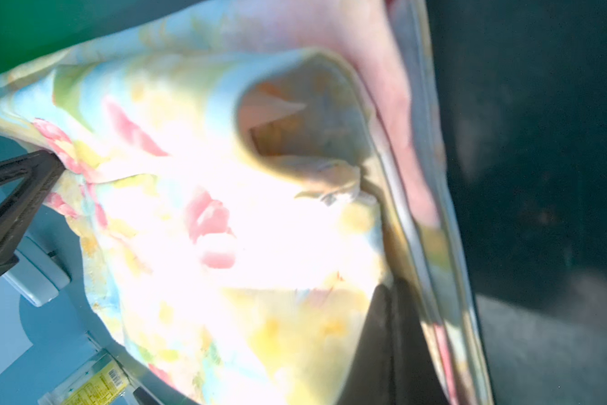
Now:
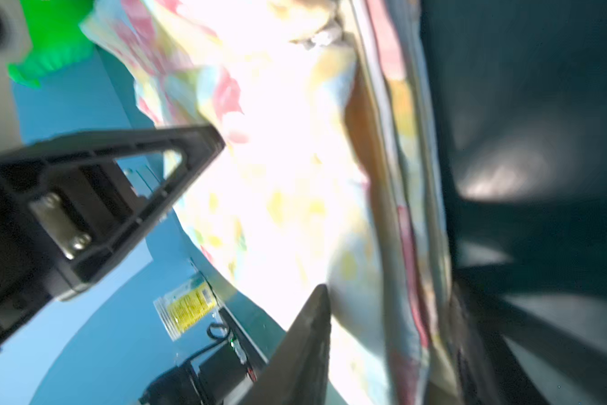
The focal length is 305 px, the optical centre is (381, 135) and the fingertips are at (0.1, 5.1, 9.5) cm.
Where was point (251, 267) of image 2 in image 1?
[227, 384]
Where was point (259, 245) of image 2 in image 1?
[240, 363]
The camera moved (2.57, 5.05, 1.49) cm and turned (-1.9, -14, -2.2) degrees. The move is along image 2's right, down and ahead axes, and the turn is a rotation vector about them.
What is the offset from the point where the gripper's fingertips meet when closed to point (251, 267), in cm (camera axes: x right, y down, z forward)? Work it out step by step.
In image 1: (227, 384)
Lens distortion: small, but non-square pixels can throw off triangulation
Depth by eye ≈ 17.9 cm
Right of the camera ≈ -7.6 cm
Down from the camera ≈ 7.2 cm
From the fingertips = (right, down, depth) − fingertips = (-7.6, 7.2, 17.9) − (0.1, 5.1, 9.5) = (-7.7, 2.1, 8.4) cm
Between the fingers? no
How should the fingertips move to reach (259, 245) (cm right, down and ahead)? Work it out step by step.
In image 1: (240, 363)
Lens distortion: small, but non-square pixels can throw off triangulation
Depth by eye ≈ 16.2 cm
Right of the camera ≈ -6.5 cm
Down from the camera ≈ 5.5 cm
From the fingertips = (right, down, depth) − fingertips = (-6.5, 5.5, 16.2) − (0.1, 5.1, 9.5) = (-6.6, 0.4, 6.7) cm
Between the fingers? no
